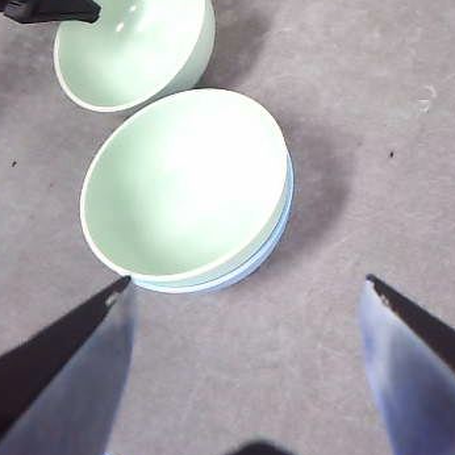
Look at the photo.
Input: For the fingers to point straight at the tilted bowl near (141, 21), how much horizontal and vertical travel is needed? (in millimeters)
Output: Left by 92mm, up by 13mm.
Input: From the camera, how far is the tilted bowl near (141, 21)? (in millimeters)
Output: 504mm.
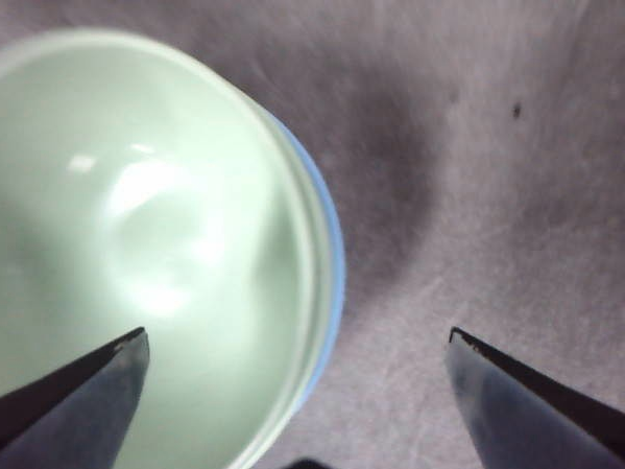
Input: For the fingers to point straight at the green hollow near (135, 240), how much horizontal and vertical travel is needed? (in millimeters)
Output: Left by 72mm, up by 2mm.
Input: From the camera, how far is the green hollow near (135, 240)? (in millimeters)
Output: 204mm.
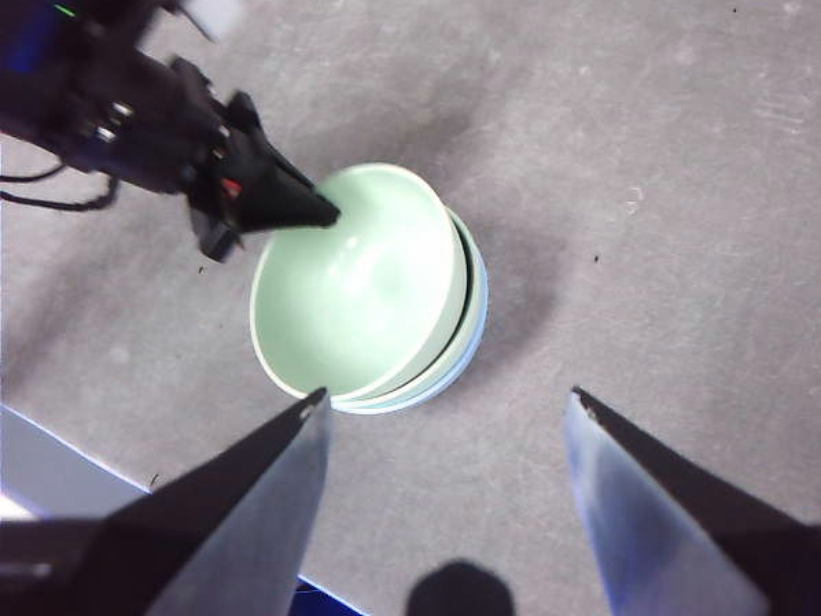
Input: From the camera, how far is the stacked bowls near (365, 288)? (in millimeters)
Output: 401mm.
